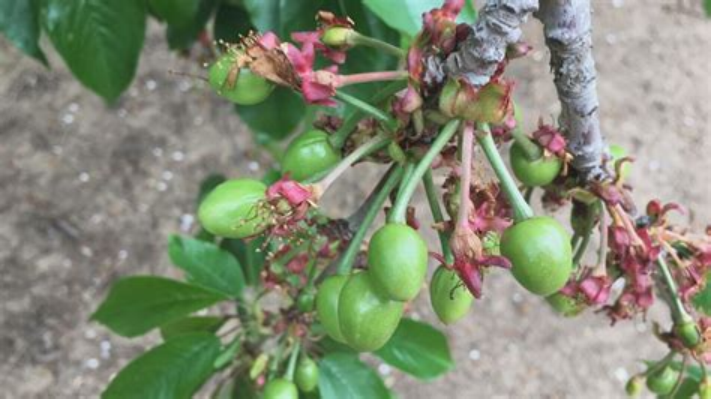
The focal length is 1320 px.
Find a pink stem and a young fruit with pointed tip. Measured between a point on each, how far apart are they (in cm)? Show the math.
Pink stem: pixel (465, 176), depth ≈ 20.2 cm
Young fruit with pointed tip: pixel (366, 314), depth ≈ 20.7 cm
Difference in the image plane ≈ 2.6 cm
Depth difference = 20.7 - 20.2 = 0.5 cm
Straight-line distance = √(difference in the image plane² + depth difference²) = √(2.6² + 0.5²) = 2.6 cm
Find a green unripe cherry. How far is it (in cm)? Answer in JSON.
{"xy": [539, 254], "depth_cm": 20.4}
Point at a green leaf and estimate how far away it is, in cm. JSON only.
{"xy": [150, 303], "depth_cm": 32.9}
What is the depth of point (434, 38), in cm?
20.9
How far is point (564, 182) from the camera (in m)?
0.252
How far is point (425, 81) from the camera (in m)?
0.210
